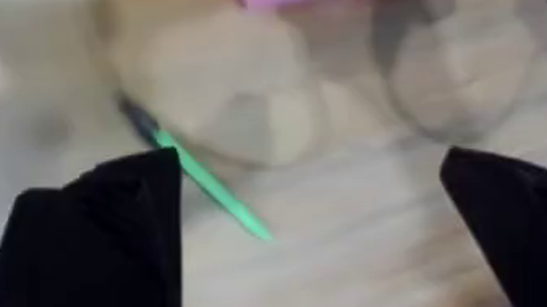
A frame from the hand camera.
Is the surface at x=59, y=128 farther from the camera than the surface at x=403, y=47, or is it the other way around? surface at x=403, y=47
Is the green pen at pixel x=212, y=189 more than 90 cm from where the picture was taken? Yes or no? No.
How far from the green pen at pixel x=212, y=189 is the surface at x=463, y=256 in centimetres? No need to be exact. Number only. 24
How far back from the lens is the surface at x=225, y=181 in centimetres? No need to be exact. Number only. 40
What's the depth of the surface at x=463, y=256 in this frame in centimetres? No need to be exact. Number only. 52
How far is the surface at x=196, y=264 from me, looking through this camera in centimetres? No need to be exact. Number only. 40
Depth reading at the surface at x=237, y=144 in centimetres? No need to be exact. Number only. 40
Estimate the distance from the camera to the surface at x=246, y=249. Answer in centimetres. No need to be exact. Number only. 42
